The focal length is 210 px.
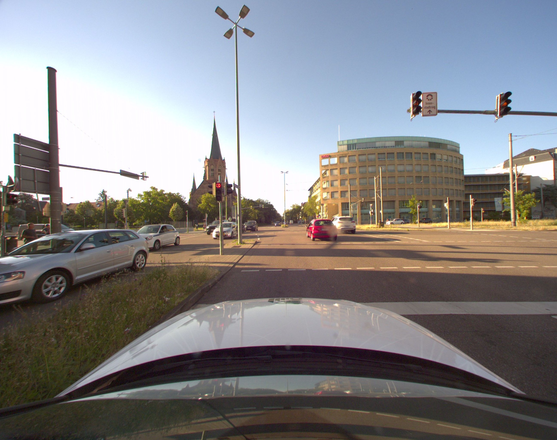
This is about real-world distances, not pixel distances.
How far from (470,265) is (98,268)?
1062 cm

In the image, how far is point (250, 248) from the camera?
11001 mm

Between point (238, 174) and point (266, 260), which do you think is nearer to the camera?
point (266, 260)

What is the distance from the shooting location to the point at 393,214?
61.7m

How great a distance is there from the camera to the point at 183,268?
518cm

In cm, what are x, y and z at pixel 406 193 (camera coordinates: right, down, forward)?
(3635, -736, 6126)

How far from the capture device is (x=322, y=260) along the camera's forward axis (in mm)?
7614

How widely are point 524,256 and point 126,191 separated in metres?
77.6

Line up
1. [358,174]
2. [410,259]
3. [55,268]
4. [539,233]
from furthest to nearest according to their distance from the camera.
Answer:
[358,174], [539,233], [410,259], [55,268]

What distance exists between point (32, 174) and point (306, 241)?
17.3 m

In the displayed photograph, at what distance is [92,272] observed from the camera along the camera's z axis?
512 centimetres

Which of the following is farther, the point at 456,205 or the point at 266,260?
the point at 456,205

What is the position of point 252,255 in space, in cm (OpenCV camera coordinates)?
(-129, 155, 887)

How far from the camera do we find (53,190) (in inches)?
521

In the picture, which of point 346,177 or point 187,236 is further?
point 346,177

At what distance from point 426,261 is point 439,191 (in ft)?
233

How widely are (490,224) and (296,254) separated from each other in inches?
1289

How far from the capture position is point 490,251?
8.96m

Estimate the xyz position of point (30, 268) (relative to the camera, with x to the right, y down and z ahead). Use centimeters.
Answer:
(-498, 96, 412)

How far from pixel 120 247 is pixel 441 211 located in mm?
79541

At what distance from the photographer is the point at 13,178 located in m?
9.79

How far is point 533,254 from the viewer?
8222mm

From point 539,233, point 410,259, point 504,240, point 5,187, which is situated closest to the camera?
point 410,259
